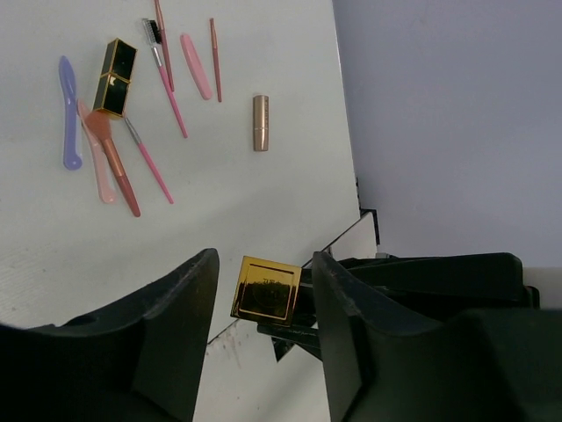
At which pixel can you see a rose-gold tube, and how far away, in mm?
[261,121], 499 mm

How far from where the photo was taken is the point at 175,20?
400mm

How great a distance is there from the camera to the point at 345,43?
0.70 metres

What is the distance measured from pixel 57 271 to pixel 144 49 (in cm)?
25.1

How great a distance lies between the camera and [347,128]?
70.3cm

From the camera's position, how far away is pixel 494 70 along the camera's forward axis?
565 millimetres

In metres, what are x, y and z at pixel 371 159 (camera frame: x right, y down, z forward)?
(0.211, -0.127, 0.767)

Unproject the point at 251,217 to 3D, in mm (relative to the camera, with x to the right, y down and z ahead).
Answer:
(-39, 2, 521)

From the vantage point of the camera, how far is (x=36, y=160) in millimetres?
310

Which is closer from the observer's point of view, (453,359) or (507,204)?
(453,359)

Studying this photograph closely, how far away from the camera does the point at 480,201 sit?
65.7cm

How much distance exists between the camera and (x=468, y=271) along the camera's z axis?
16.4 centimetres

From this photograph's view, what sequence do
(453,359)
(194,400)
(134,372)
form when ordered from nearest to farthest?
(453,359) < (134,372) < (194,400)

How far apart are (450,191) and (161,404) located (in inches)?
28.33

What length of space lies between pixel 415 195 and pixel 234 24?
49.6 centimetres

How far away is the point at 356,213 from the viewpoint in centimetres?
76.4

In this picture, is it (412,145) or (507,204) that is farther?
(412,145)

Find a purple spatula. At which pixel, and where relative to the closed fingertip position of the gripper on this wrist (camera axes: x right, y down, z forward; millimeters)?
(69, 115), offset (-193, -113, 176)

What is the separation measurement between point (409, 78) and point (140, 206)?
54.7cm
